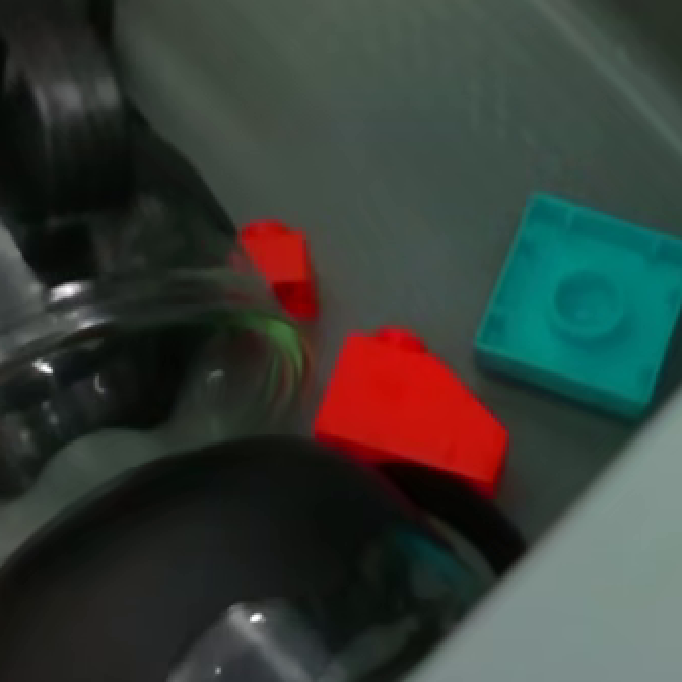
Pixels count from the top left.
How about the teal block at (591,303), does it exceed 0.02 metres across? Yes.
